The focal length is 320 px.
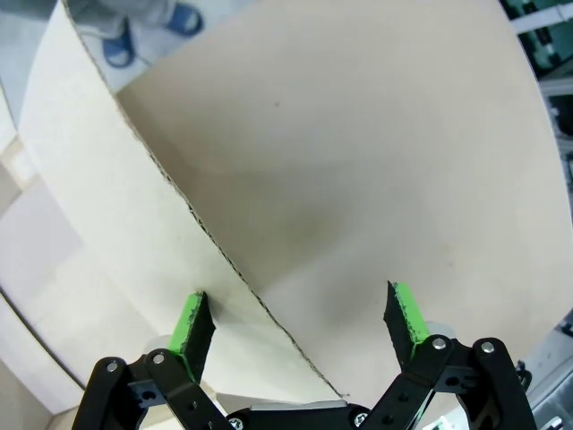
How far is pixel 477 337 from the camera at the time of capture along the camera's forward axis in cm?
36.7

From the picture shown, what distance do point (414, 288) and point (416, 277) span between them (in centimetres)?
1.4

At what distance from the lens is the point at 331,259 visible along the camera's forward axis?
317 mm

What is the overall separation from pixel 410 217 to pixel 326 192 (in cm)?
9.2

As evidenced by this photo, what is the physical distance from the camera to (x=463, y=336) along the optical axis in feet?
1.19

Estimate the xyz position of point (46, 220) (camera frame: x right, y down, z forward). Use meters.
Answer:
(-0.252, -0.001, 0.275)

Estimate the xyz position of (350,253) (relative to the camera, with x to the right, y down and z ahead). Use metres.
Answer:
(0.063, 0.031, 0.317)

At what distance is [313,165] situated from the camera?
0.29 meters

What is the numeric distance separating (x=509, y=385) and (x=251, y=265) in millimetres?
260

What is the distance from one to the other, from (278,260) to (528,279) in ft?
1.13

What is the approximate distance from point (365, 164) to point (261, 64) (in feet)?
0.43

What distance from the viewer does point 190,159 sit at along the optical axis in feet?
0.92

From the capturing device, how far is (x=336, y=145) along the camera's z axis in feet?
0.95

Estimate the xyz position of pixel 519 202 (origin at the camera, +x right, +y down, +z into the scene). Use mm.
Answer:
(282, -23, 325)

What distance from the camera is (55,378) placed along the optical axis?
32.1cm

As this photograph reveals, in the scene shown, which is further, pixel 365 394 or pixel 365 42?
pixel 365 394

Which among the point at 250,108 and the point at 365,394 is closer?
the point at 250,108

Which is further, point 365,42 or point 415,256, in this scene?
point 415,256

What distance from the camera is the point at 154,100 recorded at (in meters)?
0.27

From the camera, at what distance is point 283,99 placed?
276mm

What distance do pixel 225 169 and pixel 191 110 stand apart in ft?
0.20
